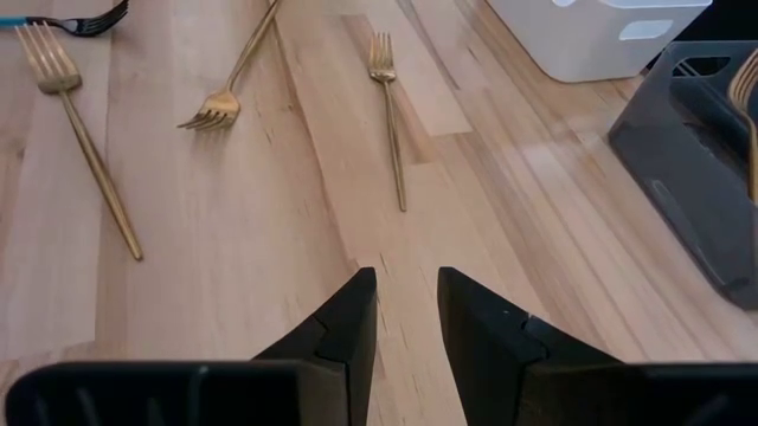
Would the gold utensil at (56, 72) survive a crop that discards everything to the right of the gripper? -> yes
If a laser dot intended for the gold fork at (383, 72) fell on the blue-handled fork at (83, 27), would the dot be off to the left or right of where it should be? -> left
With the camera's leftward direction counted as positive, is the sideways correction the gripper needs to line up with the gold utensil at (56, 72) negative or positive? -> positive
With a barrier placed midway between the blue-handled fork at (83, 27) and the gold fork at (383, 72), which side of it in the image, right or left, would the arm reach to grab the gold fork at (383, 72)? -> right
